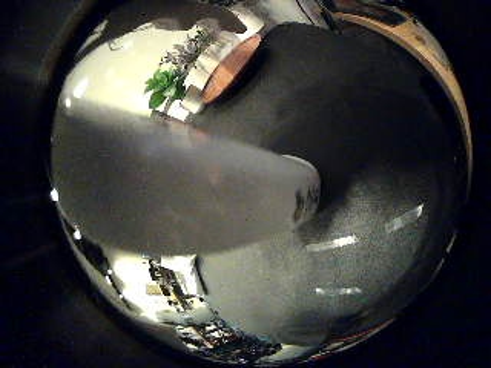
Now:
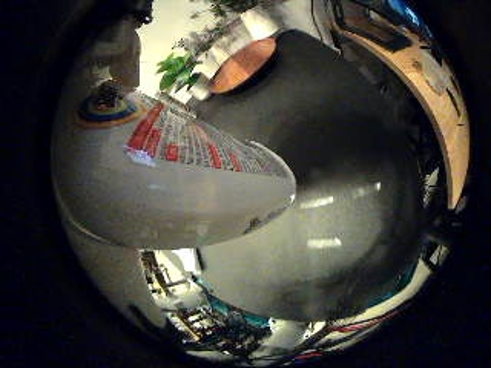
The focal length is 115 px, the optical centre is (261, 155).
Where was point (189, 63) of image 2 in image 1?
[177, 77]
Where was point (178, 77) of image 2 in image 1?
[165, 93]
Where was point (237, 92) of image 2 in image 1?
[229, 97]
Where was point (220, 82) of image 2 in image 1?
[210, 90]
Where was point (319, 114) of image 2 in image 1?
[324, 105]
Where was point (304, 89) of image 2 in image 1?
[299, 78]
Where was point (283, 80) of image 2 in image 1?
[273, 74]
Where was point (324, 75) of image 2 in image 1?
[322, 58]
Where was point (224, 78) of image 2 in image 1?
[214, 85]
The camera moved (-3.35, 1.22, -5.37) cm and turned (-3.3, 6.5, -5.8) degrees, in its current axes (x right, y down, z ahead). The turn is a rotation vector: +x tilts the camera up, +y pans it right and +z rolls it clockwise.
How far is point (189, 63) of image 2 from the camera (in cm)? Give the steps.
Same point in image 1: (177, 77)
Lens distortion: too large to triangulate
Depth ≈ 27.3 cm
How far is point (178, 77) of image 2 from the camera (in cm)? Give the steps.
Same point in image 1: (165, 93)
Lens distortion: too large to triangulate
Depth ≈ 26.4 cm
